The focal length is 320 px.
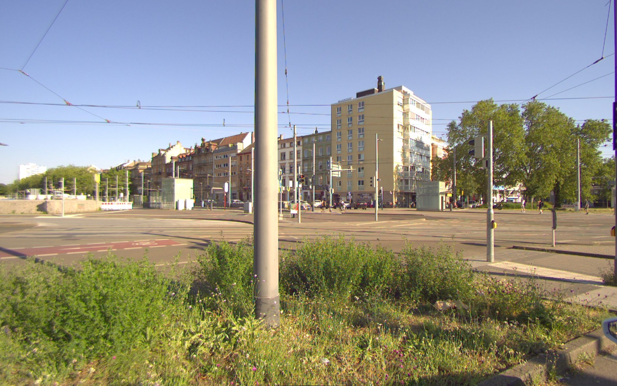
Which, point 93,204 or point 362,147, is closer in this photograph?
point 93,204

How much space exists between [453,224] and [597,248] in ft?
30.2

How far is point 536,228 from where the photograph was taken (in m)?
15.9

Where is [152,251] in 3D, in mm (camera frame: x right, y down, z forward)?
(-4514, 1531, 9033)

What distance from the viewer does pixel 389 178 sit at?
6317 cm

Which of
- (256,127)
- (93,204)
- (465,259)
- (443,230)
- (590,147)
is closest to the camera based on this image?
(256,127)

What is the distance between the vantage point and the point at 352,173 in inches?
2720

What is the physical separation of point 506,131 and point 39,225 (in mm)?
60640

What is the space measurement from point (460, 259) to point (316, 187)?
223ft

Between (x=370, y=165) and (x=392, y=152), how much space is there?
17.6ft

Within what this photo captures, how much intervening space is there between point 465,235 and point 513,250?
3314 millimetres

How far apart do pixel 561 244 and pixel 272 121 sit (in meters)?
10.6

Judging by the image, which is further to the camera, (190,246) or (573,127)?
(573,127)

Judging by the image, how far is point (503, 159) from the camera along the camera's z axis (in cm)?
5678

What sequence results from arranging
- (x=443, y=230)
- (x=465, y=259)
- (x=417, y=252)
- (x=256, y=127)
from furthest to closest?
(x=443, y=230)
(x=417, y=252)
(x=465, y=259)
(x=256, y=127)

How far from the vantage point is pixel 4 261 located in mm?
7347

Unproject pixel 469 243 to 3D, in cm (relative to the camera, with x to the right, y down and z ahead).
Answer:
(549, 160, 1097)

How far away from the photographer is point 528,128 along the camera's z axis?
59685mm

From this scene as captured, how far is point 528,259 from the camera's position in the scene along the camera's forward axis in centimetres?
791

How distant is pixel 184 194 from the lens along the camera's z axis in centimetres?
4429

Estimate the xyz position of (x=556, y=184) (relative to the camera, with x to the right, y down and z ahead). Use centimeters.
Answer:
(5117, -221, 6601)

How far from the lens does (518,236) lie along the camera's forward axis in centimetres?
1258

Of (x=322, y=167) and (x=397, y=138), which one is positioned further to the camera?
(x=322, y=167)
